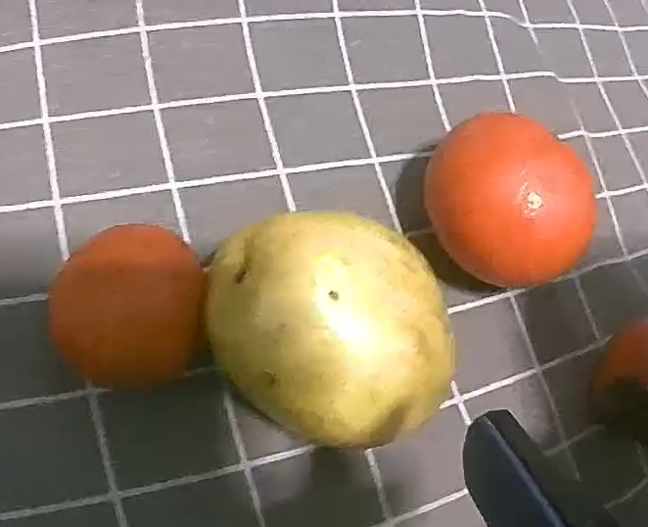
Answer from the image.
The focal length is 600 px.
**Question:** camera distance: the spot at pixel (458, 165) less than the spot at pixel (98, 344)?
**Answer:** no

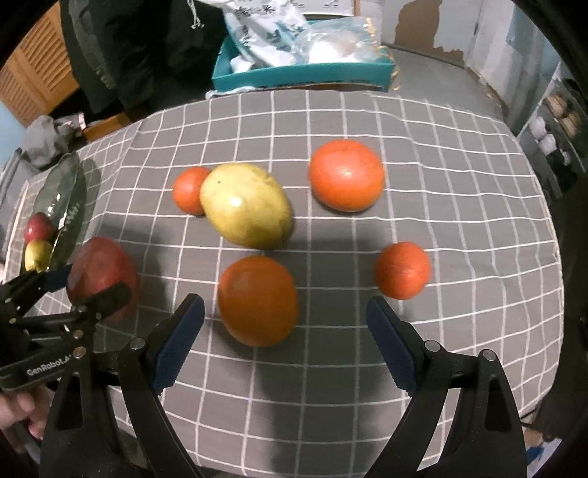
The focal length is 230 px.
**Question:** camera distance: the spot at pixel (181, 121) less than the spot at pixel (295, 254)?
**Answer:** no

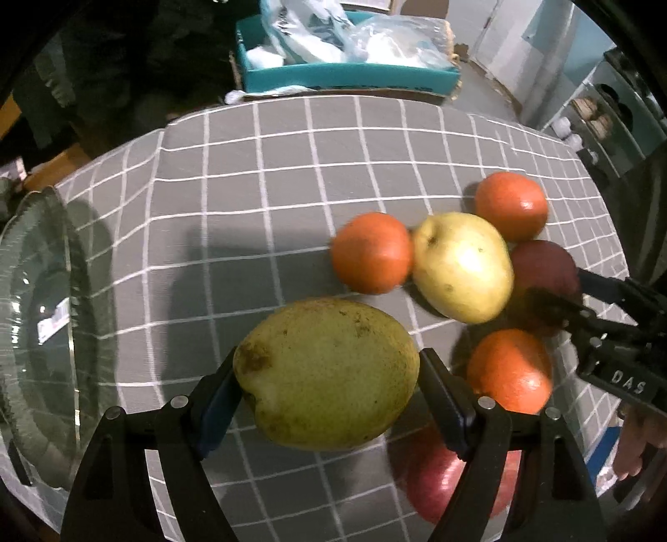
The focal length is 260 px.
**Question:** camera distance: the spot at pixel (355, 82) less than the spot at pixel (473, 376)?
**Answer:** no

